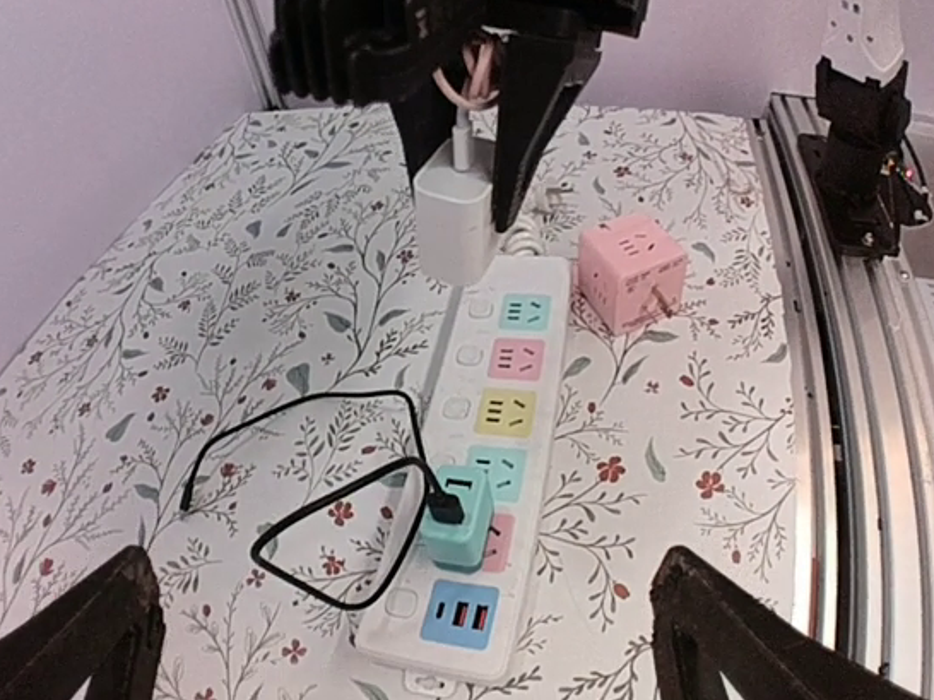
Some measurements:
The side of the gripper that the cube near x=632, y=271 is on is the right.
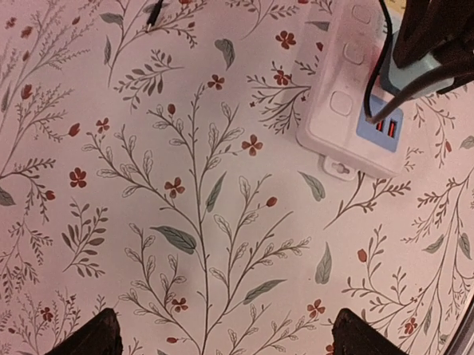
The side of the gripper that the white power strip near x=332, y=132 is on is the right.
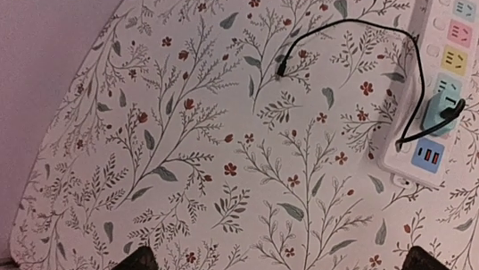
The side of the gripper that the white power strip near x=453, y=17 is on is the right.
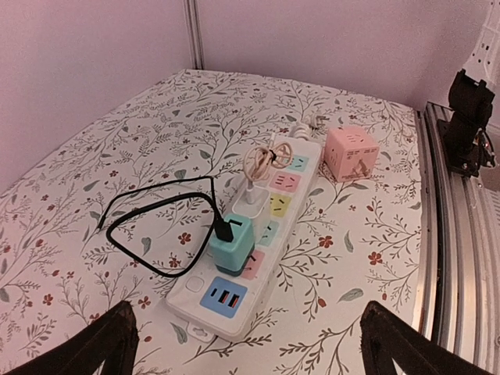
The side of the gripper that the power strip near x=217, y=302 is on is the left.
